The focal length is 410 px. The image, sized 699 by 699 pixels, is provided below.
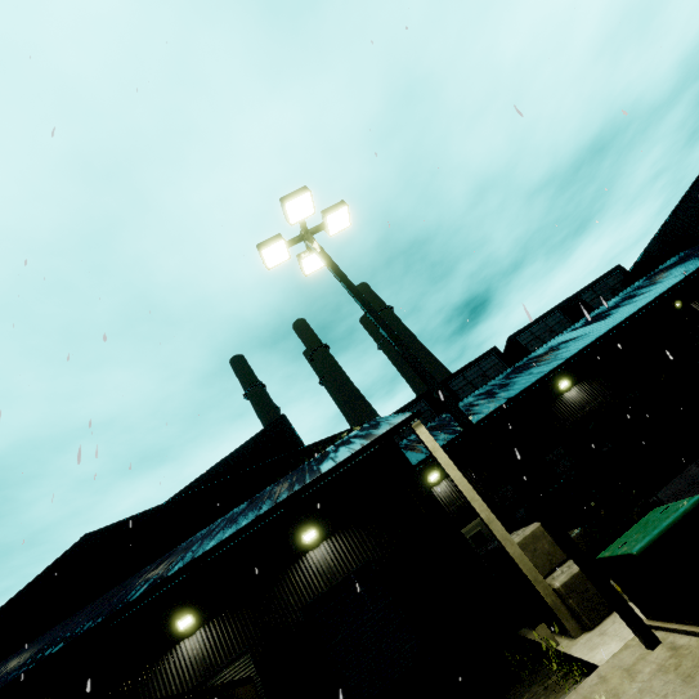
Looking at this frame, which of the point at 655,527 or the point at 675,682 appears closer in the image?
the point at 675,682

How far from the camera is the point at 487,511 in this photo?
9602 millimetres

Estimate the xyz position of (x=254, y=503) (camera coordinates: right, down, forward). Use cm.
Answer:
(-311, 505, 1343)

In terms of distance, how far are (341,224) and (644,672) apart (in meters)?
9.76

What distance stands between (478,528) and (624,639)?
14.1m

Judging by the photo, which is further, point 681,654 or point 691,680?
point 681,654

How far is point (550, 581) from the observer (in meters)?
9.00

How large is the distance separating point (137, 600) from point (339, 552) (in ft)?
24.2

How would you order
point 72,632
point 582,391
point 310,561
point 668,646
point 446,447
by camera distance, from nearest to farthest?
point 668,646 → point 72,632 → point 310,561 → point 446,447 → point 582,391

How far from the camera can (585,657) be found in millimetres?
7321

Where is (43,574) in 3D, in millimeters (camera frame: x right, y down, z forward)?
(-11632, 8548, 15560)

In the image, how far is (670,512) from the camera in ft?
19.3

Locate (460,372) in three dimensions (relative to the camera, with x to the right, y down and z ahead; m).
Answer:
(7.47, 1.55, 27.80)

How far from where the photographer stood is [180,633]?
14.1 meters

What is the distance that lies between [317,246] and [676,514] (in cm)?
819

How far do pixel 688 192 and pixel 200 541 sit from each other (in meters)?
32.2

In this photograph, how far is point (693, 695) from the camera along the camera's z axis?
13.9 ft

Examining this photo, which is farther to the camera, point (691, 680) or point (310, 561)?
point (310, 561)

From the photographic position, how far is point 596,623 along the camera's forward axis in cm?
813

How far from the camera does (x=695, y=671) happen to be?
455 centimetres

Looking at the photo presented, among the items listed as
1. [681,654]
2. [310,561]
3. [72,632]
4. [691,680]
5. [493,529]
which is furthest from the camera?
[310,561]

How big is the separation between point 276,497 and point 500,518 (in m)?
13.7

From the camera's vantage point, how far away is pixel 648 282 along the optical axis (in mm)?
23790
